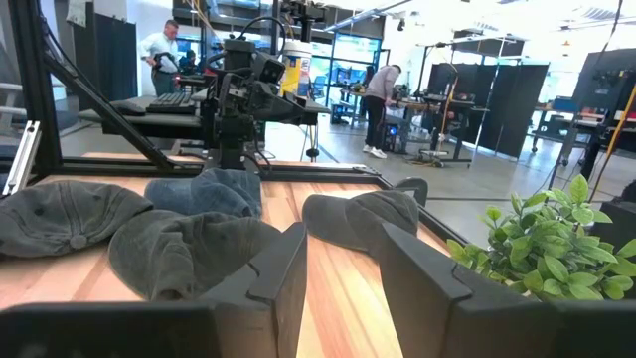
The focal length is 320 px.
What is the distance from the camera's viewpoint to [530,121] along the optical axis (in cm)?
449.0

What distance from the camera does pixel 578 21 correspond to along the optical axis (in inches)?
163.21

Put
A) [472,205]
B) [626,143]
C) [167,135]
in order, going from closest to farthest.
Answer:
[167,135] < [626,143] < [472,205]

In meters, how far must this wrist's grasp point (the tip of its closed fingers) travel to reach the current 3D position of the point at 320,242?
0.41

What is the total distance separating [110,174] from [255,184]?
13.15 inches

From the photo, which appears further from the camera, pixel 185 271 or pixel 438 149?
pixel 438 149

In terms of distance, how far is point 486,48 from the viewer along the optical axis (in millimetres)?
4774

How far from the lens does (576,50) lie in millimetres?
4259

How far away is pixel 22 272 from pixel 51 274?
3.1 cm

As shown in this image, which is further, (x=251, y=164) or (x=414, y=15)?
(x=414, y=15)

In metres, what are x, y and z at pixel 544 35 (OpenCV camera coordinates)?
(3.168, -2.016, 4.407)

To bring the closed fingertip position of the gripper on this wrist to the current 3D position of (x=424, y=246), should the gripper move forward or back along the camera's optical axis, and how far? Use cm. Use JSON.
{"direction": "back", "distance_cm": 2.4}

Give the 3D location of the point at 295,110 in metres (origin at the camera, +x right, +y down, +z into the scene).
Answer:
(-0.033, -0.121, 0.557)

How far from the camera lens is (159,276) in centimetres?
34.6

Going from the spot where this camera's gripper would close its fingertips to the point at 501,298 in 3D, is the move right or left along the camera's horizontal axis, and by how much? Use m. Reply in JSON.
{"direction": "right", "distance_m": 0.024}

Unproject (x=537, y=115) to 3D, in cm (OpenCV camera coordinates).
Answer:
(322.2, -94.7, 462.9)

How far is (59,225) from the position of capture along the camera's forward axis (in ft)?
1.35

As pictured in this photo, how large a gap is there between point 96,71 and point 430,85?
4362 millimetres

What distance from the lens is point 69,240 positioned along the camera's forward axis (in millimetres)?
397

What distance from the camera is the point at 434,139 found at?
469.0 cm

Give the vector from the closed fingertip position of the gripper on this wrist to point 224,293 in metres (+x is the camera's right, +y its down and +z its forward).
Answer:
(-0.028, 0.003, -0.049)

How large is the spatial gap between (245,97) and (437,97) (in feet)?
14.60

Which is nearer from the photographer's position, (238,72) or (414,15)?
(238,72)

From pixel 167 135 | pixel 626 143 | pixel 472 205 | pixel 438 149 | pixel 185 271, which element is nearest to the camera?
pixel 185 271

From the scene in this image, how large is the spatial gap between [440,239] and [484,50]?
522.8 cm

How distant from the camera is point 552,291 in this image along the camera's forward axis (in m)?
0.29

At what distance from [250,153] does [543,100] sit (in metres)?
5.23
